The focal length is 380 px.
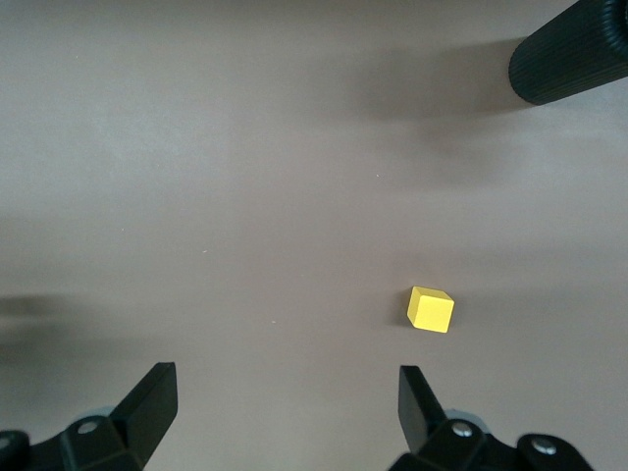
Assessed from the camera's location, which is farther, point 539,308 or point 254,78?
point 539,308

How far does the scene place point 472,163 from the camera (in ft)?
1.802

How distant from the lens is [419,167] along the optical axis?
552 millimetres

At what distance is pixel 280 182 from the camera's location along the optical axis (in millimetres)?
560

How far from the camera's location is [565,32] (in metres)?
0.403

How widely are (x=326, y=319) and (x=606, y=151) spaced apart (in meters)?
0.478

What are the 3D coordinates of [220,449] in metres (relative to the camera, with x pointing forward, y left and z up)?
(0.631, 0.161, -0.357)

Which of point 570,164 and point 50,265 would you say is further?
point 50,265

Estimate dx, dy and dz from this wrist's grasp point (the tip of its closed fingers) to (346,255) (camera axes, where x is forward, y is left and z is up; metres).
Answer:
(0.411, -0.057, 0.032)

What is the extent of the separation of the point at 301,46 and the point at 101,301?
49.3cm

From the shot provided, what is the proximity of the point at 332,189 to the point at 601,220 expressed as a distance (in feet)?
1.320

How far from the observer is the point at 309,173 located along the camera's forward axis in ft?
1.829

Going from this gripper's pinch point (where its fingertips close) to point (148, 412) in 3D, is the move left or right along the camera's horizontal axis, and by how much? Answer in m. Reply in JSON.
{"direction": "left", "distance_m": 0.045}

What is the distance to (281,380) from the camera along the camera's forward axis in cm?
60.8

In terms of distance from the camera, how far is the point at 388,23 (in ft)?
1.716

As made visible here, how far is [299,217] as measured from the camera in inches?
22.34

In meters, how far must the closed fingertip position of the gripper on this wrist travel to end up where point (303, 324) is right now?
0.436

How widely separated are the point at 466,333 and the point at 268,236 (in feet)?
1.119

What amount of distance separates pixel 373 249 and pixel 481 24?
0.348m

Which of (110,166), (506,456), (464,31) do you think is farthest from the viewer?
(110,166)

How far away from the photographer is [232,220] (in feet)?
1.873

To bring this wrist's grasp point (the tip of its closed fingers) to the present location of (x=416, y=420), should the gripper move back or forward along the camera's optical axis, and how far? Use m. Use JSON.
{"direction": "back", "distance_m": 0.041}

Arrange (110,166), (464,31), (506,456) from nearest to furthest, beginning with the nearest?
(506,456) < (464,31) < (110,166)

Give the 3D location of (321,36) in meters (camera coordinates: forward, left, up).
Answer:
(0.528, -0.007, 0.280)

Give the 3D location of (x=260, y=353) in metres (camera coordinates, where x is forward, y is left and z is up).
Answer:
(0.602, 0.089, -0.185)

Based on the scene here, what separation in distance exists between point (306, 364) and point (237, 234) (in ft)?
0.766

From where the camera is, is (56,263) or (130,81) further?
(56,263)
